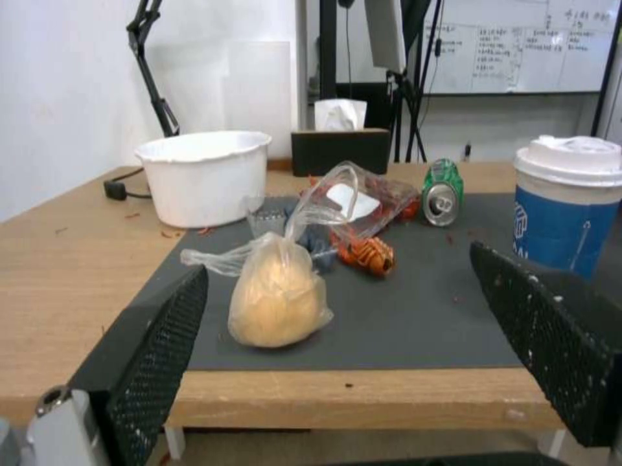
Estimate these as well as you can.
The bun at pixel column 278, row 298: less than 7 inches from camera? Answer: Nope.
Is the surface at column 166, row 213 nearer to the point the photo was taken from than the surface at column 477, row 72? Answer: Yep.
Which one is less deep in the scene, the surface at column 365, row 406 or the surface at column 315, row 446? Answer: The surface at column 365, row 406.
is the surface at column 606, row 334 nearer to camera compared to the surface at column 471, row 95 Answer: Yep.
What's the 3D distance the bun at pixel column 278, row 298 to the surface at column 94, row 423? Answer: Around 7.8 inches.
